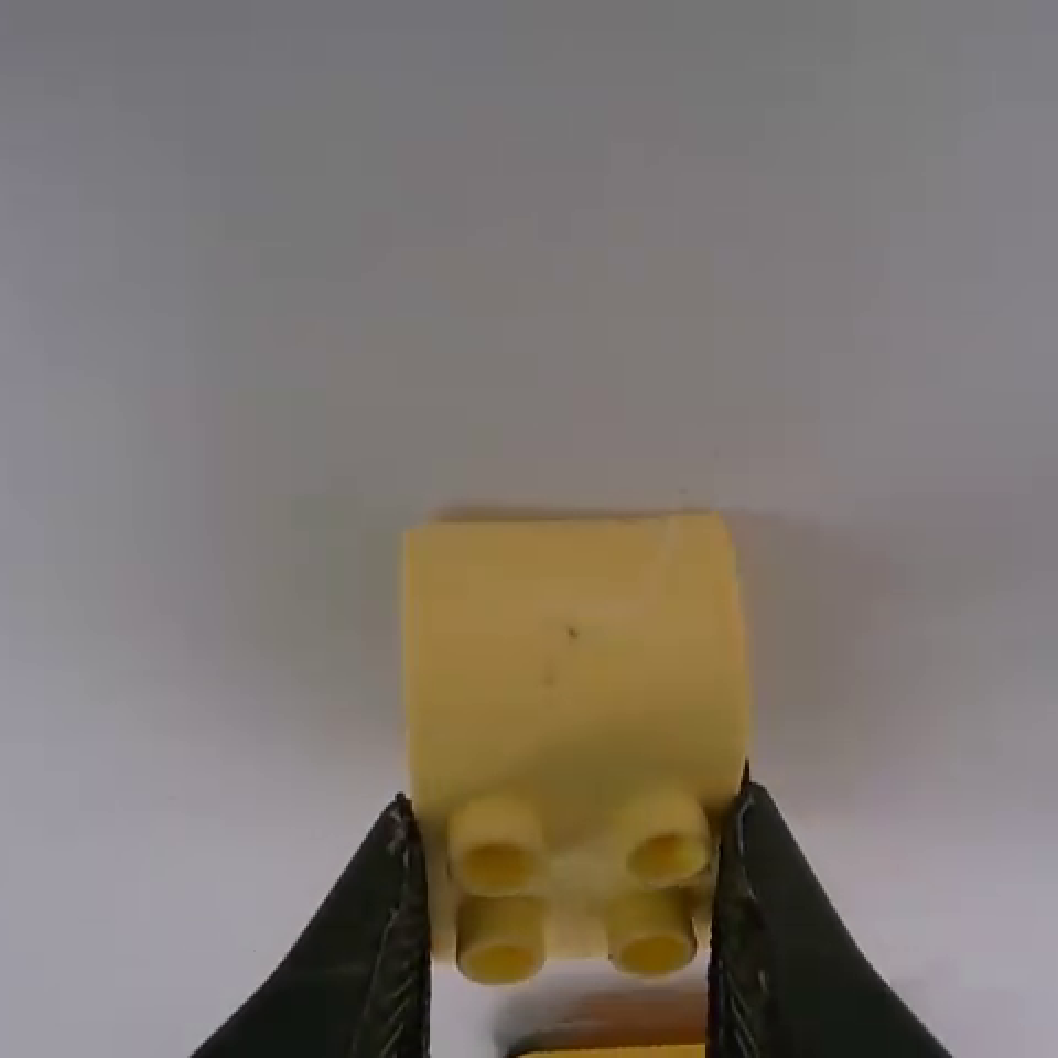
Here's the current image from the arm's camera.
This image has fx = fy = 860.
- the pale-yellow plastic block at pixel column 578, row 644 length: 45 millimetres
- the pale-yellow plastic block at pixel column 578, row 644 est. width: 32 millimetres
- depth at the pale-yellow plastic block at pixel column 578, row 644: 80 millimetres
